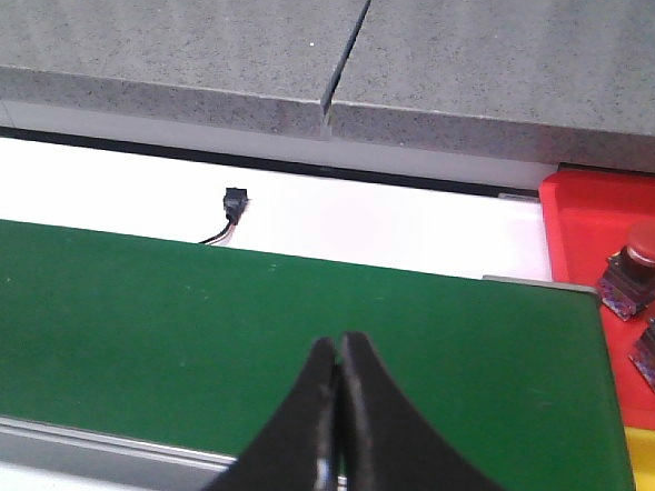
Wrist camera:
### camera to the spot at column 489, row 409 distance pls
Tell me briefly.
Roughly 31.6 cm.

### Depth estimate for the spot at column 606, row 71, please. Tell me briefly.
Approximately 52.8 cm.

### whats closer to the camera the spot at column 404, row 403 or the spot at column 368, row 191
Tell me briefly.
Pretty sure it's the spot at column 404, row 403.

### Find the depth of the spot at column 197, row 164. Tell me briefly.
58.7 cm.

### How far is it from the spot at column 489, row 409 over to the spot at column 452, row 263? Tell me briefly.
Close to 18.6 cm.

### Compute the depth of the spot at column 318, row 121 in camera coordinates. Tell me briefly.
Estimated at 50.7 cm.

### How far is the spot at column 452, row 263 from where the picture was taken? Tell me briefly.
Somewhere near 48.4 cm.

